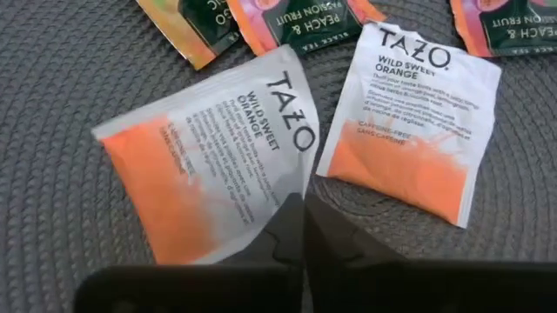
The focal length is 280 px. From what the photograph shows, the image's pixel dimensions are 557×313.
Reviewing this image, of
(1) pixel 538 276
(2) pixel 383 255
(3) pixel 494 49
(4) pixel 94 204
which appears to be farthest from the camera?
(3) pixel 494 49

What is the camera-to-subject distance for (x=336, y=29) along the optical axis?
12.2cm

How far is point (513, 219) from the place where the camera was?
111 millimetres

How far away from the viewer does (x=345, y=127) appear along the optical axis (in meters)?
0.113

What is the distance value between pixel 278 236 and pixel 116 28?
11.6 centimetres

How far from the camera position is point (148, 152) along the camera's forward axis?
108 mm

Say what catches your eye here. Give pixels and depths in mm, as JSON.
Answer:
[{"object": "white-and-orange sachet", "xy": [204, 177], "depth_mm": 109}]

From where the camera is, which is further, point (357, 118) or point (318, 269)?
point (357, 118)

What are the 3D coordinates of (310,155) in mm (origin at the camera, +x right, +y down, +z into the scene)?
(13, -1, 111)

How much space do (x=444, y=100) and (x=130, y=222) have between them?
13.3 centimetres

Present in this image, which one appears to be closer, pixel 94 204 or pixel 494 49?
pixel 94 204

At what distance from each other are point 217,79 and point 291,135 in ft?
0.126

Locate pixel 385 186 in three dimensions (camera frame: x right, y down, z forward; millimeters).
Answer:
(42, 11, 110)

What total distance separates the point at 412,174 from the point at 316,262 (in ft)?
0.183

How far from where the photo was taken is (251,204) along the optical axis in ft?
0.359

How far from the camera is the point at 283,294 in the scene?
0.035 meters

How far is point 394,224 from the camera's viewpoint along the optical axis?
10.8 centimetres

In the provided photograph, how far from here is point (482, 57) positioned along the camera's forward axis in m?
0.126
